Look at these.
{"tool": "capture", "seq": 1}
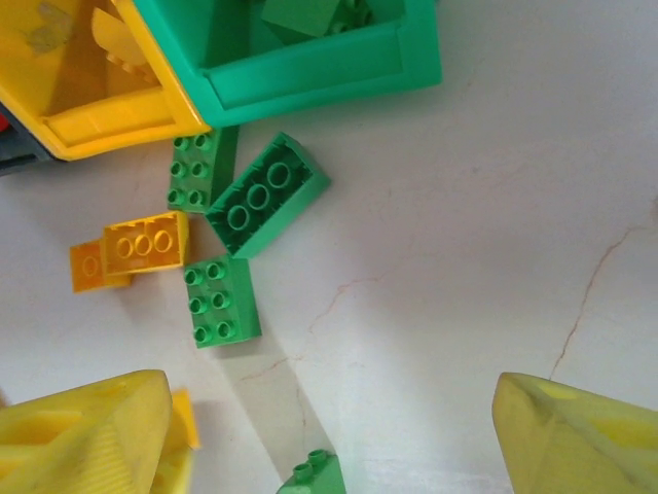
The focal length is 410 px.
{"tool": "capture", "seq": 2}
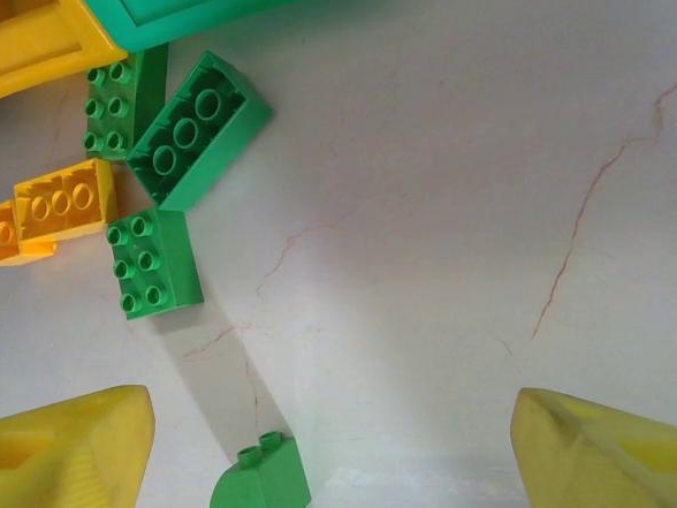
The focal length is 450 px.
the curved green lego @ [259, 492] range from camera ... 17 cm.
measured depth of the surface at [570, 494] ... 7 cm.
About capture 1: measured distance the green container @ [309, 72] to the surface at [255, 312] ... 13 cm.
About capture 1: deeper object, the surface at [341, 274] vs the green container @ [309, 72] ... The surface at [341, 274].
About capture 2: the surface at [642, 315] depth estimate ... 15 cm.
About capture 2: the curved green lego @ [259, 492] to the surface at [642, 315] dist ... 15 cm.
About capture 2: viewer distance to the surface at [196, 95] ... 19 cm.
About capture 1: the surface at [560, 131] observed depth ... 17 cm.
